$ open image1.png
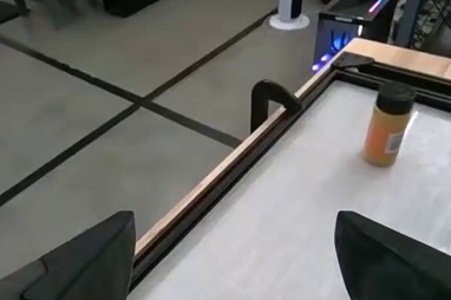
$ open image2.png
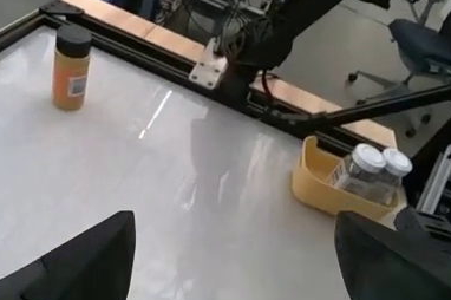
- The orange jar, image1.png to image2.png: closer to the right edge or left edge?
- left edge
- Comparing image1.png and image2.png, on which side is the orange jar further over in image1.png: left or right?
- right
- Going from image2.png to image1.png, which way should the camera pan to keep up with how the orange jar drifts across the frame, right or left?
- right
